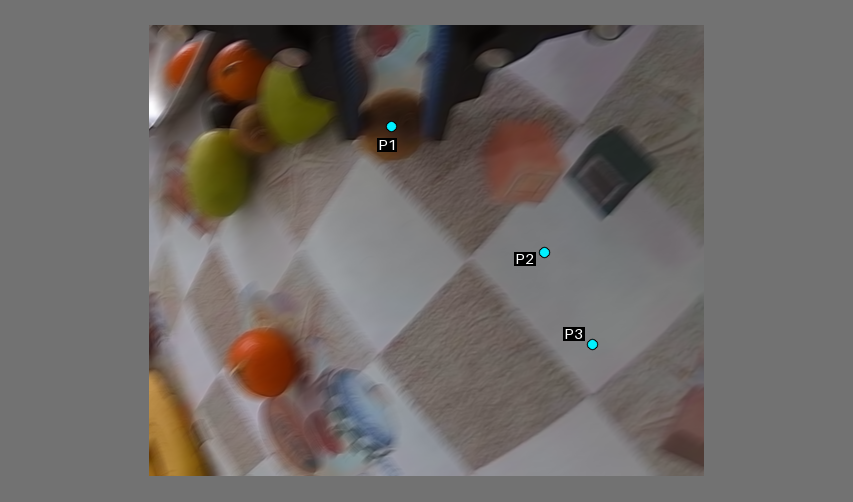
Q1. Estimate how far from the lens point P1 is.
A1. 0.119 meters

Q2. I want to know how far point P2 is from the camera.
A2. 0.123 meters

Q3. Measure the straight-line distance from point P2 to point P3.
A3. 0.036 meters

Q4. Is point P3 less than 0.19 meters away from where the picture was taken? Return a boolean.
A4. True

